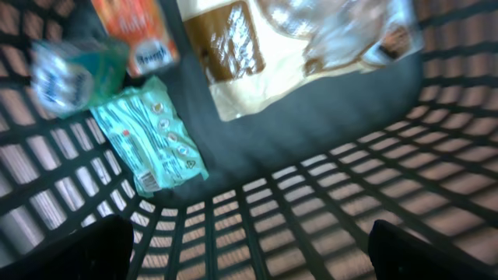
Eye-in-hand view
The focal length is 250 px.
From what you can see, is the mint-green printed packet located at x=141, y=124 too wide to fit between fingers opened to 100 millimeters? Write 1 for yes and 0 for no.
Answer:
0
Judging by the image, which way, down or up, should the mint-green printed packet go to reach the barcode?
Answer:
Down.
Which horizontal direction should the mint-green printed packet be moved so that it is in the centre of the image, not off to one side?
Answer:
Right.
